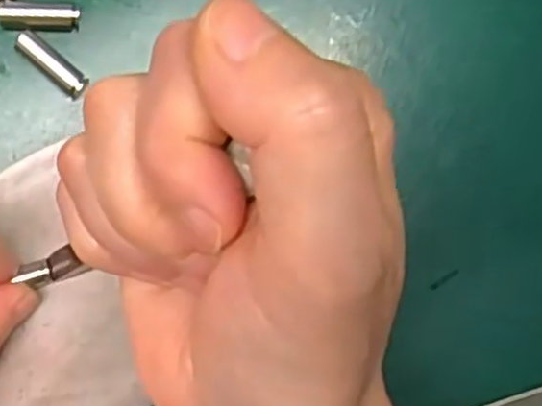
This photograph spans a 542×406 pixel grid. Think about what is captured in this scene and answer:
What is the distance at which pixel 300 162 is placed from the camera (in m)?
0.121

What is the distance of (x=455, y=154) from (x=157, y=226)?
0.439ft

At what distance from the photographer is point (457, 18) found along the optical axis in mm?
250

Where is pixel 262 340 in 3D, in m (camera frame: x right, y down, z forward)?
(-0.003, 0.025, 0.135)

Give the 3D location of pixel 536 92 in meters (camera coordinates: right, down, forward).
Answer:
(0.076, -0.033, 0.259)

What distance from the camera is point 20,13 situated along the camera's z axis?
0.696 feet

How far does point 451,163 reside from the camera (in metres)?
0.253

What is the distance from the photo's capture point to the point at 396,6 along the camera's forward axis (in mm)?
245

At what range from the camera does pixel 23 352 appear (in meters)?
0.213

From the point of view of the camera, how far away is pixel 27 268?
21.1 cm

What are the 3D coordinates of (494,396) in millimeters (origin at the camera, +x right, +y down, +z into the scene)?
(64, 61, 253)

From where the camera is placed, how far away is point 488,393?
0.831 feet

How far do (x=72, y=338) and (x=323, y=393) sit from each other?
0.105 m

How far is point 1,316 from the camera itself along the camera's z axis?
19.7 centimetres
